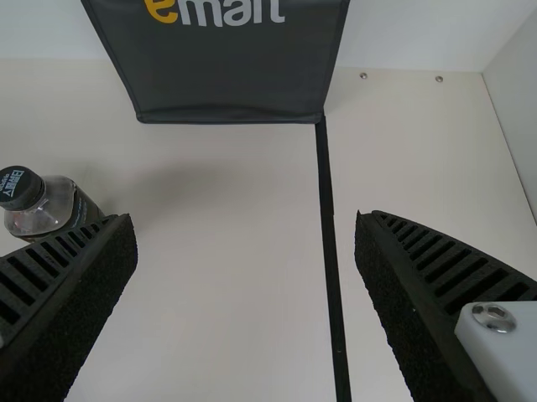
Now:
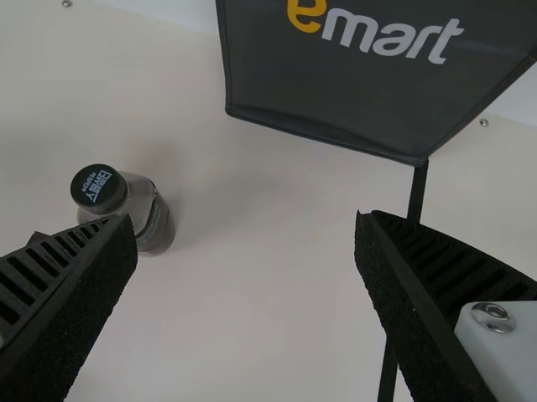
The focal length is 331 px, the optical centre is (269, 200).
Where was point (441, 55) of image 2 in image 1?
[280, 14]
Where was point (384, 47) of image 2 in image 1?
[233, 18]
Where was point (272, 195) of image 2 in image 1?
[196, 179]
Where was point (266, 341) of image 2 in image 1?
[219, 302]
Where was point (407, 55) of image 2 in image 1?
[254, 21]
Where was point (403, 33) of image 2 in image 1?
[241, 3]
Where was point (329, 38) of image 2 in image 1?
[188, 22]
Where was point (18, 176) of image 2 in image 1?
out of view
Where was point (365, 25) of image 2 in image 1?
[209, 3]
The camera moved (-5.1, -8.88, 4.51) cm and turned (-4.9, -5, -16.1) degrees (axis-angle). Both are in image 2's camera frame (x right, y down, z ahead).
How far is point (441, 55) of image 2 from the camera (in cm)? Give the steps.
Match in image 1: (280, 14)
Lens distortion: small
With the camera's turn undone = (280, 14) rotated by (4.9, 5, 16.1) degrees = (369, -12)
Disparity in x = 369 - 441 = -72 px
Pixels from centre = 369 - 269 = 100 px
Depth = (focal length · move right - pixels from centre · move ahead) / disparity = (331 · (-5.1) - 100 · 4.51) / (-72) = (-1688.1 - 451) / (-72) = -2139.1 / (-72) = 29.7 cm
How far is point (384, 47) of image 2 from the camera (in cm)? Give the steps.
Match in image 1: (233, 18)
Lens distortion: small
With the camera's turn undone = (233, 18) rotated by (4.9, 5, 16.1) degrees = (319, -20)
Disparity in y = -20 - 47 = -67 px
Pixels from centre = -20 - 200 = -220 px
Depth = (focal length · move down - pixels from centre · move ahead) / disparity = (331 · (-8.88) - (-220) · 4.51) / (-67) = (-2939.28 - (-992.2)) / (-67) = -1947.08 / (-67) = 29.1 cm
